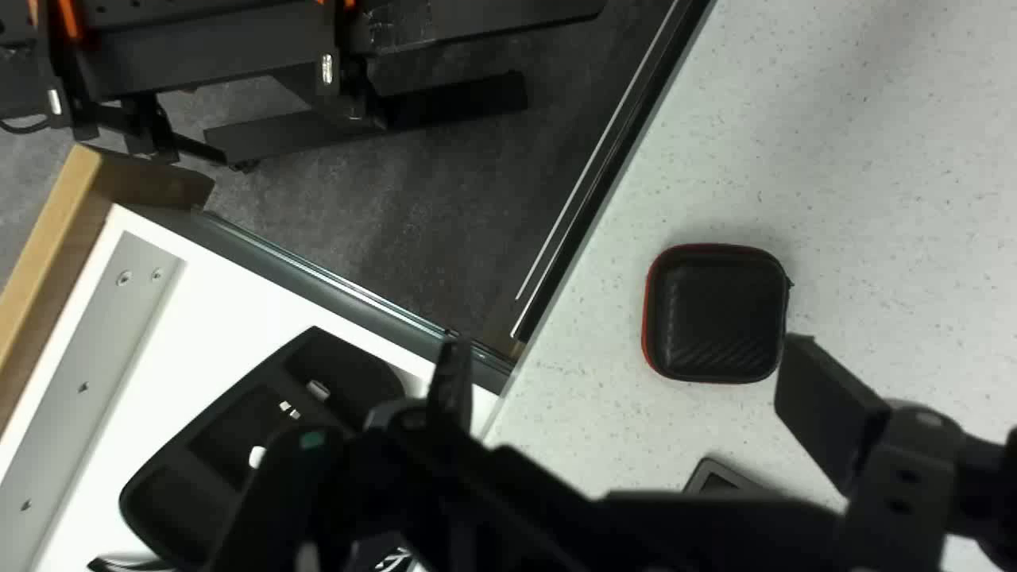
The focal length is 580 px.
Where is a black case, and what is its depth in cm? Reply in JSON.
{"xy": [718, 284], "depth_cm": 29.4}
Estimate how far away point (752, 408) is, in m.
0.324
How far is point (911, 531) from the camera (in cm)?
7.9
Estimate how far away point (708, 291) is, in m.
0.295
